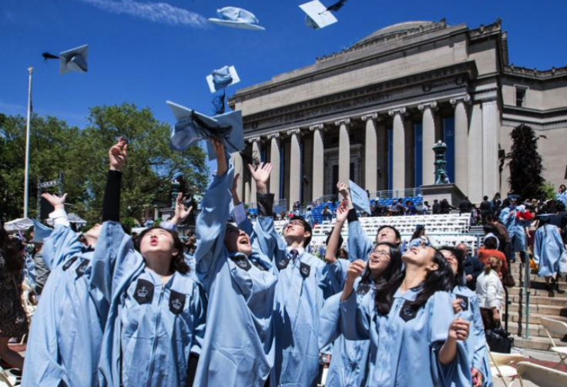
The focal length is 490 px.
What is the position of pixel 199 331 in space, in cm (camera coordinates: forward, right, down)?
(353, -60, 98)

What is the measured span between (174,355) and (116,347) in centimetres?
43

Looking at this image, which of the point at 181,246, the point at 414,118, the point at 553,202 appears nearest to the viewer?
the point at 181,246

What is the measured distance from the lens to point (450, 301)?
133 inches

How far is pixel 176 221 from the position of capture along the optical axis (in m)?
4.98

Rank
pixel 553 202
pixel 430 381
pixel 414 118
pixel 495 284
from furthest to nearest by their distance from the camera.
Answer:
pixel 414 118
pixel 553 202
pixel 495 284
pixel 430 381

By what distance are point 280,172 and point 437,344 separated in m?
46.6

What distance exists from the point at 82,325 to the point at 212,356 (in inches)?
47.4

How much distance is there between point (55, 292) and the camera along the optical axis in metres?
3.98

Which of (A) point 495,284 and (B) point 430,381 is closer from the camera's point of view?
(B) point 430,381

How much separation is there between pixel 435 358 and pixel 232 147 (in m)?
2.06

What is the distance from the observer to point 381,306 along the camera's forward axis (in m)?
3.56

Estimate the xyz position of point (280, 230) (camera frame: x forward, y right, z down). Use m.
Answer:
(28.06, -0.15, 2.09)

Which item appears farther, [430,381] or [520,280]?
[520,280]

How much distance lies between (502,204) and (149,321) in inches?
829

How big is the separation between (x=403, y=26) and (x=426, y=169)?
19.9 metres

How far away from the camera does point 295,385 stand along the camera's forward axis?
4375 mm

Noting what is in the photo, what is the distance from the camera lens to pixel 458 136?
123 feet

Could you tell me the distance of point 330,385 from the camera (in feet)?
13.9

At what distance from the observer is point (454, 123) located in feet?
125

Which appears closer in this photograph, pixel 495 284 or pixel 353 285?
pixel 353 285

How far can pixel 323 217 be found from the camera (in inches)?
1168

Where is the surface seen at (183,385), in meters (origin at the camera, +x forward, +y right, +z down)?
(3.39, -0.69, 1.32)
